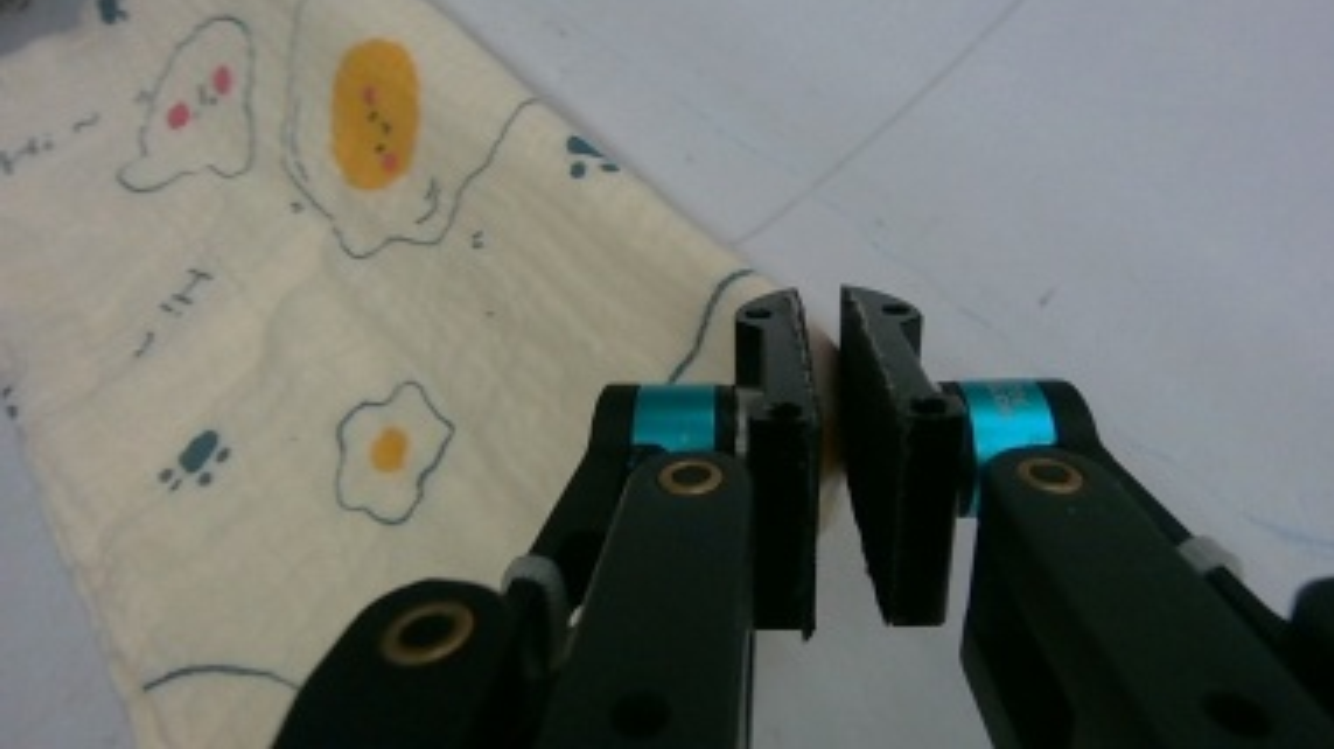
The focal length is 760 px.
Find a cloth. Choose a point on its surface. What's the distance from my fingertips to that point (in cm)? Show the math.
Where the fingertips would meet: pixel (801, 372), depth ≈ 11.2 cm
Cloth: pixel (341, 274), depth ≈ 19.3 cm
Ahead = object depth − fingertip depth = 19.3 − 11.2 = 8.1 cm
Right of the fingertips ≈ -11.1 cm
Down from the fingertips ≈ -2.0 cm
Straight-line distance = √(ahead² + right² + down²) = √(8.1² + (-11.1)² + (-2.0)²) = 13.9 cm
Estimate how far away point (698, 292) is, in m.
0.154
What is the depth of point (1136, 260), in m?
0.151
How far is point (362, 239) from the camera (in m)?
0.196
